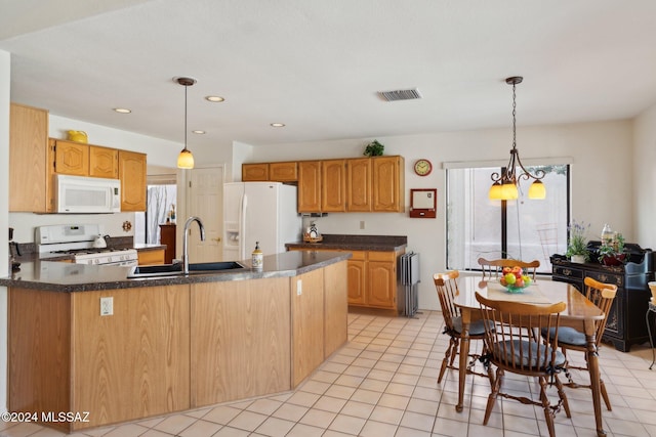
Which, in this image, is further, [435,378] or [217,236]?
[217,236]

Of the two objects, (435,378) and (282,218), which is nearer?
(435,378)

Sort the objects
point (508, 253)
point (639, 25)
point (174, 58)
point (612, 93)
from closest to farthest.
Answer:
1. point (639, 25)
2. point (174, 58)
3. point (612, 93)
4. point (508, 253)

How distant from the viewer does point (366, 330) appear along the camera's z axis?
4.48m

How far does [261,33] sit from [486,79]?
6.01 feet

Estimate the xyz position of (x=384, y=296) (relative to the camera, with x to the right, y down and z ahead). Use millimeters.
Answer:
(724, 992, 5051)

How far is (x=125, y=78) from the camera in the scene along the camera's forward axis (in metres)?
3.12

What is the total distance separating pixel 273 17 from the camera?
2176mm

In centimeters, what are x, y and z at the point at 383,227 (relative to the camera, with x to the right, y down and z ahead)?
(79, 13, 559)

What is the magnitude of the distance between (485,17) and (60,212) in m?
4.29

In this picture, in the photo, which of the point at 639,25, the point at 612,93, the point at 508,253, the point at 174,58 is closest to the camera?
the point at 639,25

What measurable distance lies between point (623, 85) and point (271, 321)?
11.4 ft

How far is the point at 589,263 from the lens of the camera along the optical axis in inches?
161

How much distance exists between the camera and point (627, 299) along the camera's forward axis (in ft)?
12.2

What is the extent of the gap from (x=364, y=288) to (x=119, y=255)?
116 inches

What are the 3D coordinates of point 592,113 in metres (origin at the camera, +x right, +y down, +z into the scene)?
(2.81, -1.12, 4.21)

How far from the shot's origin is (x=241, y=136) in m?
5.47

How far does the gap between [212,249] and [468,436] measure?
4.41m

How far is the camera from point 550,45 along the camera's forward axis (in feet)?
8.26

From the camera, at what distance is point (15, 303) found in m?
2.57

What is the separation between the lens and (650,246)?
157 inches

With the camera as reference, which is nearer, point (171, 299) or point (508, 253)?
point (171, 299)

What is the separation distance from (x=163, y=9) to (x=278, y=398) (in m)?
2.53
